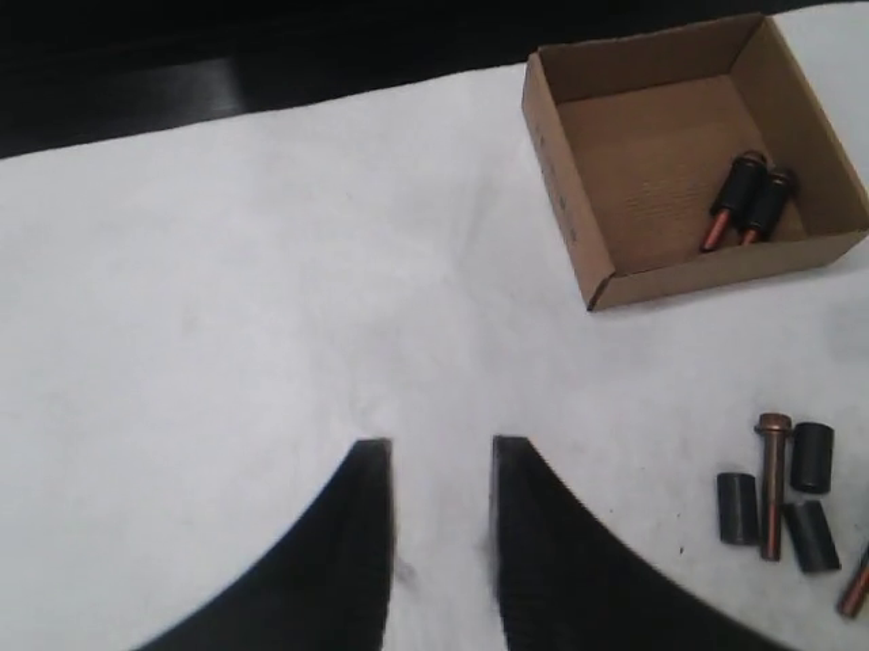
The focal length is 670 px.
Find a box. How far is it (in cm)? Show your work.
Pixel: (706, 275)
Opposite edges: (670, 30), (722, 286)
Size in the image = √((722 − 670)² + (286 − 30)²) = 261 px
Physical size ≈ 15.8 cm
Depth = focal length × physical size / size in the image = 670 × 15.8 / 261 = 40.6 cm
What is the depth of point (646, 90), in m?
0.447
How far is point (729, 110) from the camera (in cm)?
43.8
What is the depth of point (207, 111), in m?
0.450
